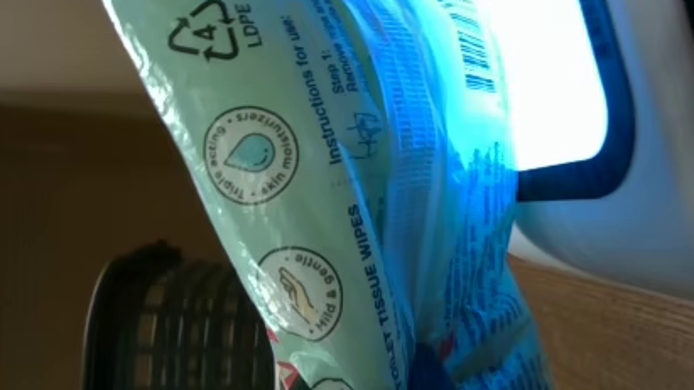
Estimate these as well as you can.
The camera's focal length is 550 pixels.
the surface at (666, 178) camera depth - 7.3cm
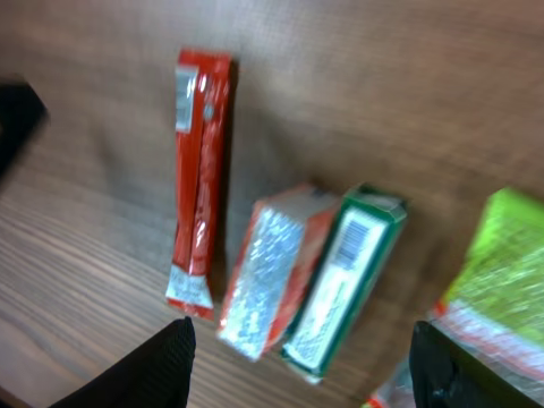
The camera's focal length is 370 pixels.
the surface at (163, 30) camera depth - 20.4cm
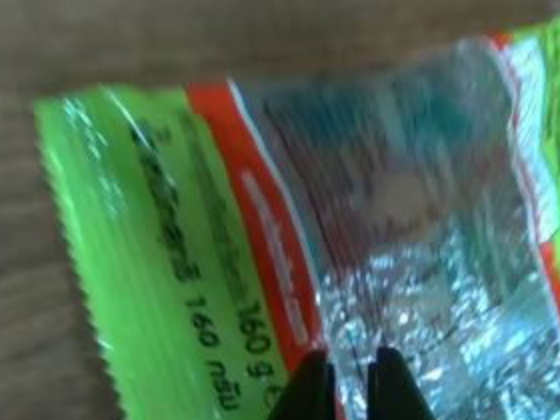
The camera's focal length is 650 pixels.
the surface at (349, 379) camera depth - 11.9cm
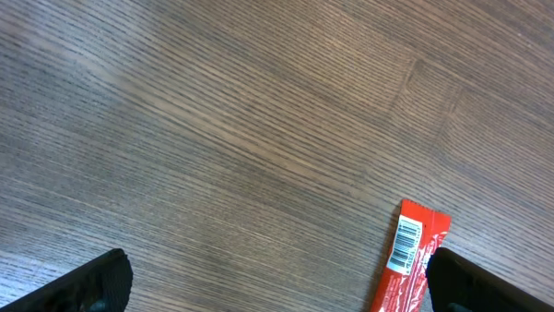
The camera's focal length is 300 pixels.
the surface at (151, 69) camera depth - 15.6cm
